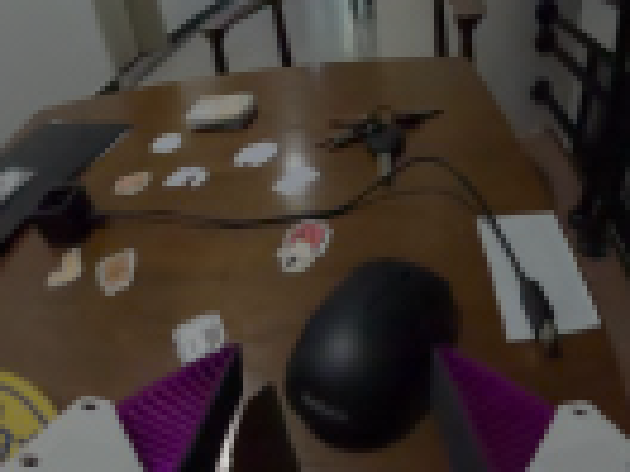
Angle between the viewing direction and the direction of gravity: 47°
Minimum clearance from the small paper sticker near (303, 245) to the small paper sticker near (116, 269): 10.7 centimetres
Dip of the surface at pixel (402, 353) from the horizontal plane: 44°
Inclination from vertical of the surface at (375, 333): 71°
